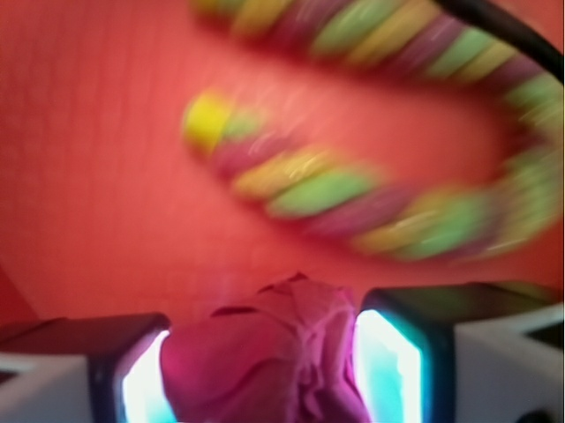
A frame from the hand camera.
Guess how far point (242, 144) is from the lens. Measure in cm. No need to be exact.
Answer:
10
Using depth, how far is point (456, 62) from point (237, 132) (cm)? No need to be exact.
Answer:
8
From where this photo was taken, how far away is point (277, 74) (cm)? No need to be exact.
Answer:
10
